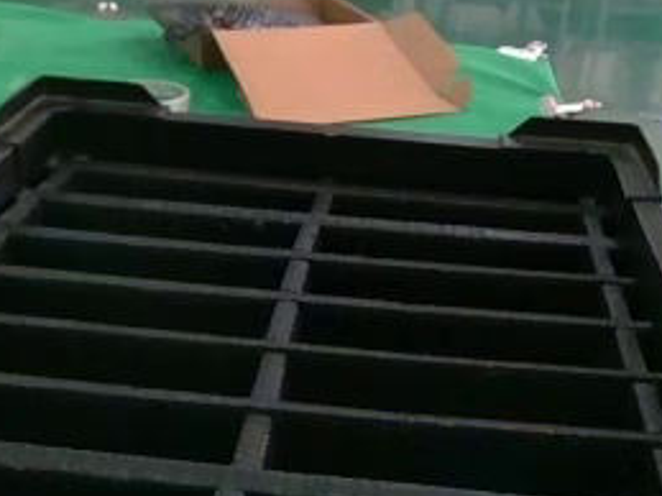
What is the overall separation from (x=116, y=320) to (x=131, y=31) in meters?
1.002

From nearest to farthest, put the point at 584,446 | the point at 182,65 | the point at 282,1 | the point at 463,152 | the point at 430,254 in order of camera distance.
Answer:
the point at 584,446 < the point at 430,254 < the point at 463,152 < the point at 182,65 < the point at 282,1

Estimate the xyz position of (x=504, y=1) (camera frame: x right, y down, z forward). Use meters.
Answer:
(0.862, -1.222, 4.839)

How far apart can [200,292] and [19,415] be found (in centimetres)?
9.2

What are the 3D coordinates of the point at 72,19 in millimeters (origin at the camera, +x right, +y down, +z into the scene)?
(-366, -326, 1413)

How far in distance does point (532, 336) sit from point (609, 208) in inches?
5.07

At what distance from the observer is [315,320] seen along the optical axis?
0.423m

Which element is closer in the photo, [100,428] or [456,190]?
[100,428]

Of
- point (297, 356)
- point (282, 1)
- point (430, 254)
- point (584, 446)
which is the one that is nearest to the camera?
point (584, 446)

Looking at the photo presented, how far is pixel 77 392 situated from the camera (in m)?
0.364

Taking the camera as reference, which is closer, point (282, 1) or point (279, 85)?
point (279, 85)

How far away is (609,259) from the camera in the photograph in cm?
47.7

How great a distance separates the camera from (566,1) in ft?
16.352

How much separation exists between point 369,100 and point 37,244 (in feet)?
2.362

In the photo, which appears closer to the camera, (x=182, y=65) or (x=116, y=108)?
(x=116, y=108)

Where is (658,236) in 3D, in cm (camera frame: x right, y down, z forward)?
(14.8, -0.5, 45.0)

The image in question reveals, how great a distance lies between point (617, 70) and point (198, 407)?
392.1 centimetres

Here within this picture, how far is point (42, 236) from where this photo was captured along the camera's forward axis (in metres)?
0.467

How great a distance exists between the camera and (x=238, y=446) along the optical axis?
34.3cm

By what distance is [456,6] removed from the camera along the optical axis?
472.4 centimetres

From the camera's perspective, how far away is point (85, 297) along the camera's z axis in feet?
1.416

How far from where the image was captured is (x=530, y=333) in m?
0.417

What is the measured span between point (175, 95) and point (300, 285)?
72.2 cm
